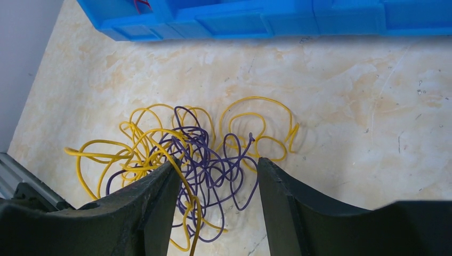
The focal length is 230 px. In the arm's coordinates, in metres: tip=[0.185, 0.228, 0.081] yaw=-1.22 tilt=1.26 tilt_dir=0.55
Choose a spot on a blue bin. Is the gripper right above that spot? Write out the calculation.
Blue bin: pixel (178, 18)
Spot straight below the gripper: (263, 174)
Offset right in the picture ~ -0.056 m
Offset up in the picture ~ 0.153 m
Picture right, in the arm's axes = (cos(yaw), sin(yaw)) = (cos(-1.22), sin(-1.22)) = (0.344, -0.939)
Picture up, in the arm's axes = (-sin(yaw), cos(yaw)) = (0.939, 0.344)
Move = offset right * picture right + offset up * picture up = -0.056 * (0.344, -0.939) + 0.153 * (0.939, 0.344) = (0.124, 0.105) m
New position = tip + move = (0.185, 0.228) + (0.124, 0.105) = (0.309, 0.333) m
Length of the move = sqrt(0.124**2 + 0.105**2) = 0.162 m
Lined up (within 0.02 m)? 0.162 >= 0.02, so no
